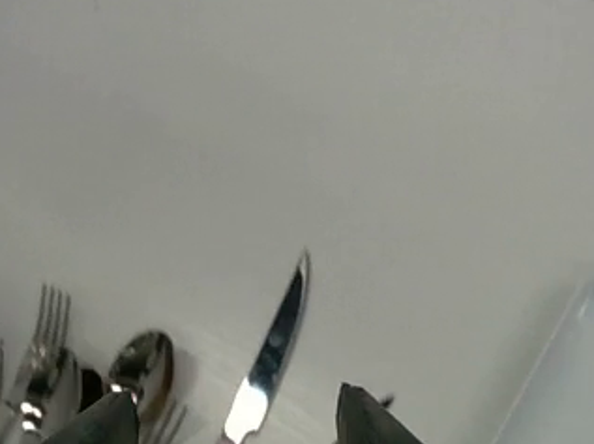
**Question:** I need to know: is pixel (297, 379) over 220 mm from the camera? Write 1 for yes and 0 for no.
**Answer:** 1

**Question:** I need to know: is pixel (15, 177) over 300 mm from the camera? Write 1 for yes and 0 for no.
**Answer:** 1

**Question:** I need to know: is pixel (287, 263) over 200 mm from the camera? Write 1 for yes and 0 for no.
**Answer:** 1

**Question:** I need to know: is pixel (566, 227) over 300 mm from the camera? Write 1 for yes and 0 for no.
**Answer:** 1

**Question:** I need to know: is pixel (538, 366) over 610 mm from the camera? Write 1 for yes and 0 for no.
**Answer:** 0

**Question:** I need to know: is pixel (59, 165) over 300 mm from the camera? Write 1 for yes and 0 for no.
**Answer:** 1

